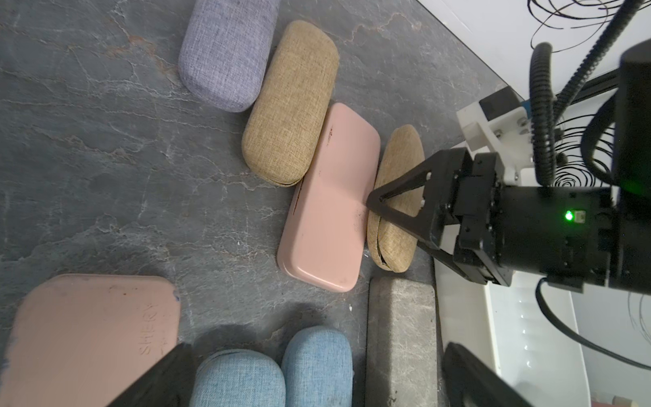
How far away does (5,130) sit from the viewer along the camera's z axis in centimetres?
14.8

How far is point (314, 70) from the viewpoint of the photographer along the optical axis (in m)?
0.246

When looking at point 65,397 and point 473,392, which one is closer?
point 473,392

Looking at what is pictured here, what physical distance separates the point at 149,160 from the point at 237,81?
0.268ft

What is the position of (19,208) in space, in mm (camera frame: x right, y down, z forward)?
(-168, 2, 146)

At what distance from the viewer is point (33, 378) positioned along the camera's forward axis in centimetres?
11.9

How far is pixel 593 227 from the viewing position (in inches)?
6.17

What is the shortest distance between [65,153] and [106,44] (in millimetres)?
78

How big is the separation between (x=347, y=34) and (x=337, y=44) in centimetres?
2.8

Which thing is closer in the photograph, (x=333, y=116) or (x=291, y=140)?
(x=291, y=140)

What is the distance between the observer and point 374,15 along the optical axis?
37.7 centimetres

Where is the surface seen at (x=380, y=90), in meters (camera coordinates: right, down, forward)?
(0.073, -0.139, 0.356)

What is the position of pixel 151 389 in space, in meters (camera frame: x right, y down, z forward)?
(-0.046, 0.046, 0.071)

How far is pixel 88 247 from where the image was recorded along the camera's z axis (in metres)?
0.160

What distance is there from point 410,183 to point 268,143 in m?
0.117

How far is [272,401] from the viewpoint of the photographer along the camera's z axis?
0.173 metres

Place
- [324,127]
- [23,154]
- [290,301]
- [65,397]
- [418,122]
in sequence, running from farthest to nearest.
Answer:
[418,122]
[324,127]
[290,301]
[23,154]
[65,397]

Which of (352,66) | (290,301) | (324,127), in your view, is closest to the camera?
(290,301)

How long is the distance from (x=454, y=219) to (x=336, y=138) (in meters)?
0.120

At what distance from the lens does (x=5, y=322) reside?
0.136m

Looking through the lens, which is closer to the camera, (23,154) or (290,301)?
(23,154)

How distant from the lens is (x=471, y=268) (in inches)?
8.03

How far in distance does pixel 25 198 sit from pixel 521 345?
0.582 meters
